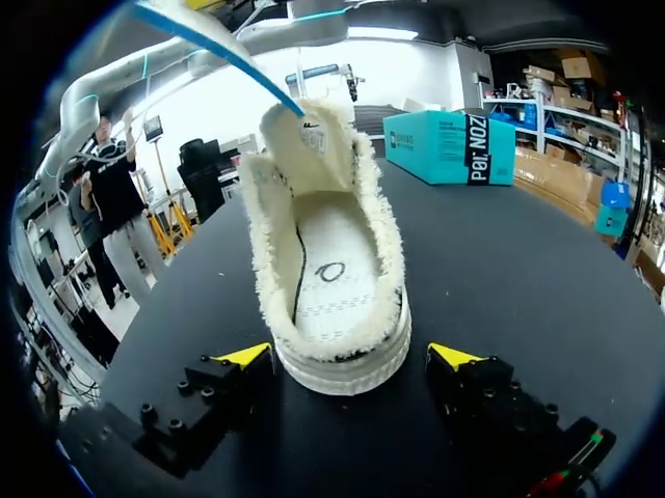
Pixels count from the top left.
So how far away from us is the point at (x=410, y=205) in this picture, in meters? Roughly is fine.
I'd say 0.29 meters.
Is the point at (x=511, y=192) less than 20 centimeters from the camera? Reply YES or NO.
NO
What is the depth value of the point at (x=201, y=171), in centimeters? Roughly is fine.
Close to 150 centimeters.
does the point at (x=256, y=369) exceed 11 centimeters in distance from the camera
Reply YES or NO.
NO
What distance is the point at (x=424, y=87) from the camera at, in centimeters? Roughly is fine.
It's 231 centimeters away.
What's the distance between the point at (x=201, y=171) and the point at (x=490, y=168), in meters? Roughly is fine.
I'd say 2.06 meters.
